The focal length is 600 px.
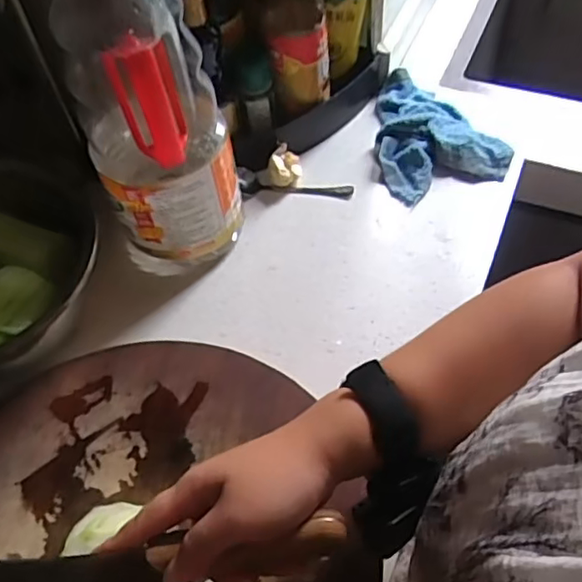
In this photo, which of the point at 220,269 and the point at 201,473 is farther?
the point at 220,269

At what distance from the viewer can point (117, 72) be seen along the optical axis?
0.459 m

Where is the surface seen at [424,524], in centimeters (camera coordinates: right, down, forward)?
(7.4, 13.0, 31.5)

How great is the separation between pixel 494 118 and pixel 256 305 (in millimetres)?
379

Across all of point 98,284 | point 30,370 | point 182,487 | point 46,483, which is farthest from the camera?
point 98,284

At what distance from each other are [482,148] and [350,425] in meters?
0.437

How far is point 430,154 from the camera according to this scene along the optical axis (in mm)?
662

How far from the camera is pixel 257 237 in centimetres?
63.0

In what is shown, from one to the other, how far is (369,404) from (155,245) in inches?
12.68

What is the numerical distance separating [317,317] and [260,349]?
6.2 cm

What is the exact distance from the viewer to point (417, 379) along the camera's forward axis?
1.106 ft

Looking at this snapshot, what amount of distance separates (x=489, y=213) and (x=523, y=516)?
0.454 metres

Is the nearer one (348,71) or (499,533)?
(499,533)

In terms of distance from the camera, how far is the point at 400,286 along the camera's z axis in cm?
58.0

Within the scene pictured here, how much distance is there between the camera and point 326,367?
0.530m

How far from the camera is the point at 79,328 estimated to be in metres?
0.576

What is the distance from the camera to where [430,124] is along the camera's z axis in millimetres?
668

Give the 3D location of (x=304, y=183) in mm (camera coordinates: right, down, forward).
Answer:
(16, -111, 665)

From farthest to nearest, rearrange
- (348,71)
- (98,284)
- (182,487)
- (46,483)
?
(348,71)
(98,284)
(46,483)
(182,487)

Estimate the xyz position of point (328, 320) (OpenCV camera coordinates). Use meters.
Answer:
(0.036, 0.030, 0.561)

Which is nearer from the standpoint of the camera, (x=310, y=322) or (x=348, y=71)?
(x=310, y=322)

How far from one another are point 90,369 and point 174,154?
192mm

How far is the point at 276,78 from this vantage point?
650 mm
